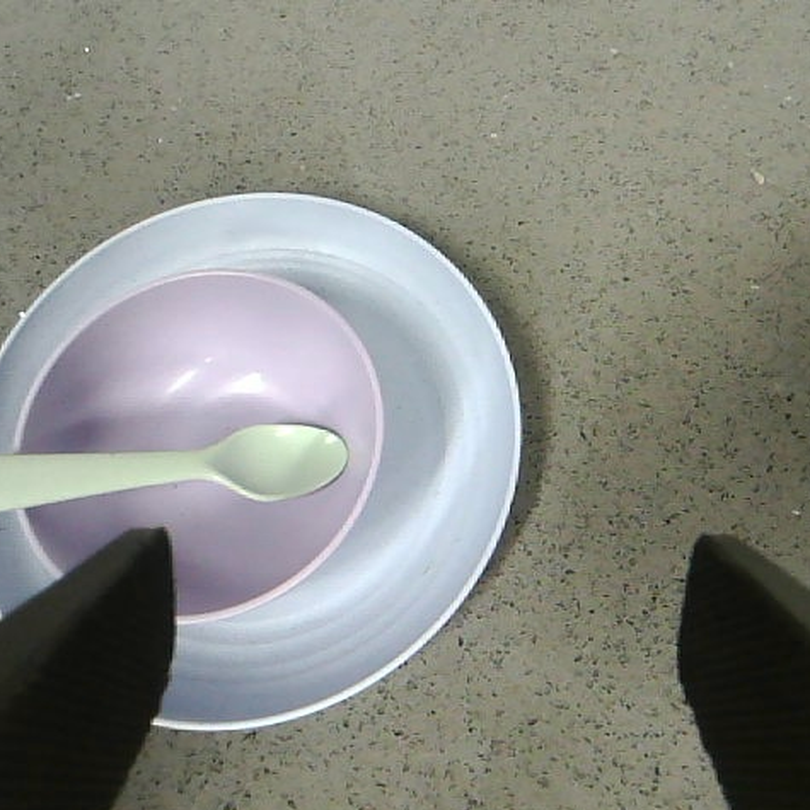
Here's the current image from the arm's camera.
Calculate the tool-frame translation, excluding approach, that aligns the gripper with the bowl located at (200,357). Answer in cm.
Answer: 9.8cm left / 4.8cm down.
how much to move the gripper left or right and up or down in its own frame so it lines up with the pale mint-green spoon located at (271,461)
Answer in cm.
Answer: 6.4cm left / 8.2cm down.
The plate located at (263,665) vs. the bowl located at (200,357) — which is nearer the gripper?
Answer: The plate.
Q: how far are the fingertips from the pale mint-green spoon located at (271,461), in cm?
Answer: Approximately 23.1cm.
